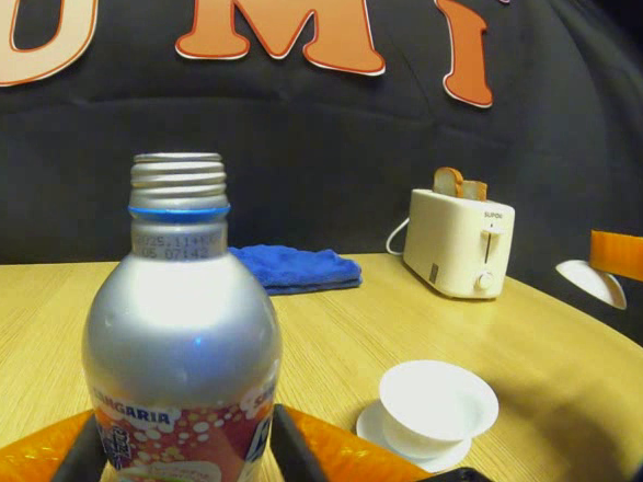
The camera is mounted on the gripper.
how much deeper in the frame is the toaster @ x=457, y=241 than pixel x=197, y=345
20.0 inches
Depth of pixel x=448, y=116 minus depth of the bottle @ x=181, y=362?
25.3 inches
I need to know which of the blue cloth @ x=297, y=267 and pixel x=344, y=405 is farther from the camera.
the blue cloth @ x=297, y=267
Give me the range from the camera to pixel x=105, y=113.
18.8 inches
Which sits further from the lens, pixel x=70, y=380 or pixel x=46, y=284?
pixel x=46, y=284
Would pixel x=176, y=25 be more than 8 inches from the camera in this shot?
yes
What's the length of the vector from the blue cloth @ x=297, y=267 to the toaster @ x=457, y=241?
11.5 inches
